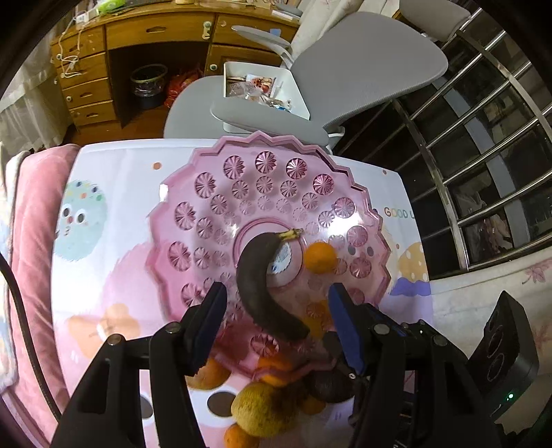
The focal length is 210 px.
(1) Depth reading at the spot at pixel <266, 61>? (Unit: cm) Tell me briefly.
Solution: The depth of the spot at pixel <266, 61> is 71.7 centimeters.
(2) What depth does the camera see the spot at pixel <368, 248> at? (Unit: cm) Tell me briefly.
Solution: The camera sees the spot at pixel <368, 248> at a depth of 26.3 centimeters.
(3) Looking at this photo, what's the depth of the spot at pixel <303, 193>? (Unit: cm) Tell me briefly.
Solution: Looking through the camera, the spot at pixel <303, 193> is about 28.8 centimeters away.
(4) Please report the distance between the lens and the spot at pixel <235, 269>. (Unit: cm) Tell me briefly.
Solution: Seen from the camera, the spot at pixel <235, 269> lies at a depth of 24.9 centimeters.
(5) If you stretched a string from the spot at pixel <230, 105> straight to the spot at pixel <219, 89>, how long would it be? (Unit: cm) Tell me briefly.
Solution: Straight-line distance, the spot at pixel <230, 105> to the spot at pixel <219, 89>: 45.0 centimeters.
